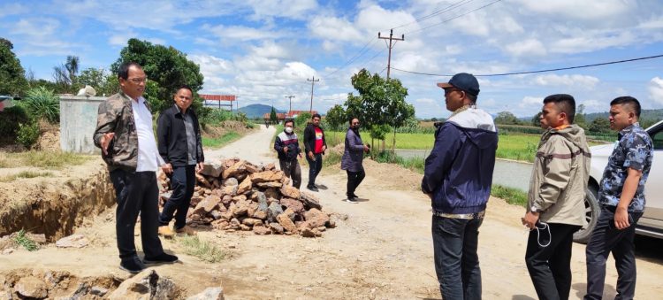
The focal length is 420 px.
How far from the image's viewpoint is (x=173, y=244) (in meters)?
4.77

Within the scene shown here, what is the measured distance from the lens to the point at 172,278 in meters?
3.48

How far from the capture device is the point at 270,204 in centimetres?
657

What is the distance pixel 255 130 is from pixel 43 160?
142 feet

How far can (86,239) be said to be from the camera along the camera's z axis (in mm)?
4367

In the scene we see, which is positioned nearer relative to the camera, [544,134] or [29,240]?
[544,134]

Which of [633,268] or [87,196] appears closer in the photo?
[633,268]

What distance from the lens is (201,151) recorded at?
17.2ft

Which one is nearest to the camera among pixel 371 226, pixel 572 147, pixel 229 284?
pixel 572 147

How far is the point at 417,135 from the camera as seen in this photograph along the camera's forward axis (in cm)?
4203

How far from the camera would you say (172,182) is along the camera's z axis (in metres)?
4.94

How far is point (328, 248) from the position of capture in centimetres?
546

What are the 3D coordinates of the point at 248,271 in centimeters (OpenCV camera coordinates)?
(-83, 122, 426)

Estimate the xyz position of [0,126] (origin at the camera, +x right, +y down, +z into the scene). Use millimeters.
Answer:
(-9665, -697, 12398)

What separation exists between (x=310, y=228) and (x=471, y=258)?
3292 millimetres

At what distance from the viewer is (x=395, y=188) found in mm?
10891

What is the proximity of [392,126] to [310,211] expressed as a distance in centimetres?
970

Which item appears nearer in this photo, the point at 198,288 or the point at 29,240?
the point at 198,288

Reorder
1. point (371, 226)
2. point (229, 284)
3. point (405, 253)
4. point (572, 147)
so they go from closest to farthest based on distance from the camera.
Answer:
point (572, 147), point (229, 284), point (405, 253), point (371, 226)

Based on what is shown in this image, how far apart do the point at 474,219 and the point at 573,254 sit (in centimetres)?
346

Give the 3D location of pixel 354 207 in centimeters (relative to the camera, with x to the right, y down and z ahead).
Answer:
(45, 115, 847)

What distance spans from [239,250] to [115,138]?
2168 millimetres

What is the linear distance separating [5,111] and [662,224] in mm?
15771
